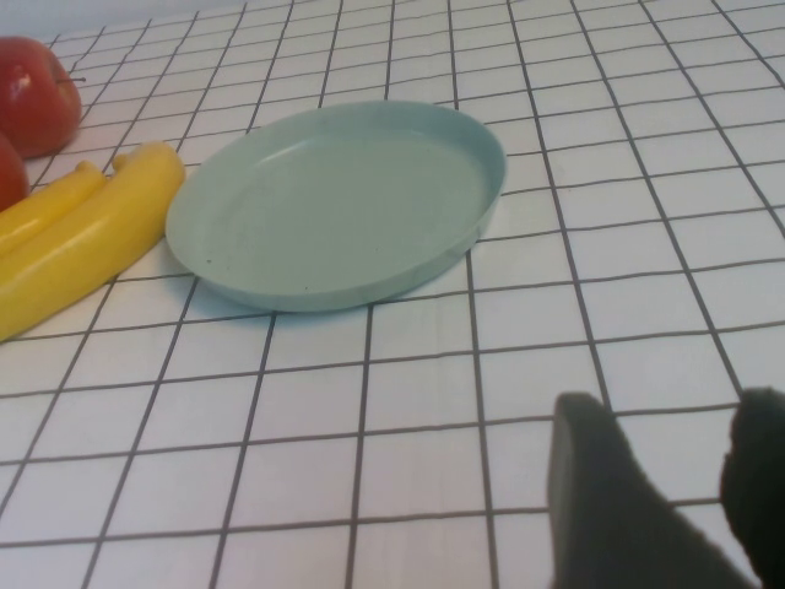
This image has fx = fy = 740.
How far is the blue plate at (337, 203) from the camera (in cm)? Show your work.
Actual size ≈ 18.8 cm
Edges: (169, 243), (506, 173)
Size in pixels = sqrt((506 - 169)^2 + (243 - 173)^2) = 344 px
Depth = focal length * actual size / size in pixels = 740 * 18.8 / 344 = 40.4 cm
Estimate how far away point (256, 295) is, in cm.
36.4
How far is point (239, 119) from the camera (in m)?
0.561
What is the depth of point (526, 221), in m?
0.399
